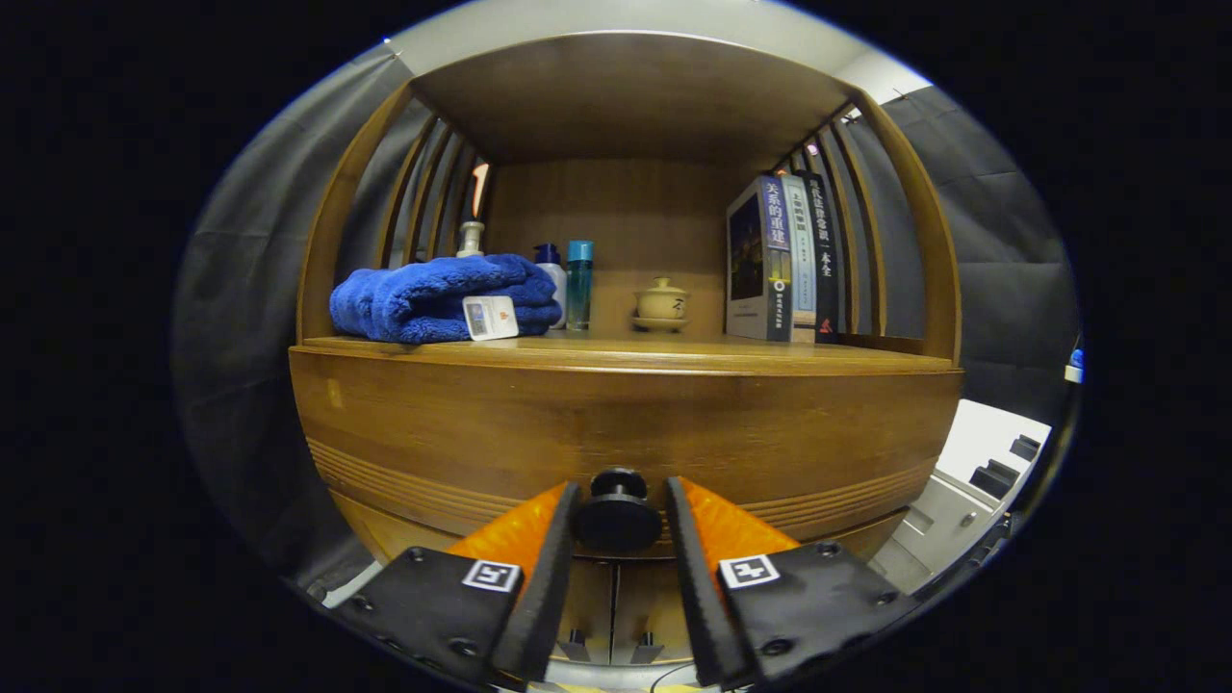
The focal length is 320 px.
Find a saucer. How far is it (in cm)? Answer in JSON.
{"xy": [656, 323], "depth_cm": 44.6}
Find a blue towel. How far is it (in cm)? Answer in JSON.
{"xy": [391, 304], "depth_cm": 14.4}
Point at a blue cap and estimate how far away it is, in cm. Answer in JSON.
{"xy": [579, 246], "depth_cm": 43.1}
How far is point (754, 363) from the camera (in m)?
0.166
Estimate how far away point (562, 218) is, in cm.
51.3
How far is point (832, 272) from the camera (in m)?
0.325
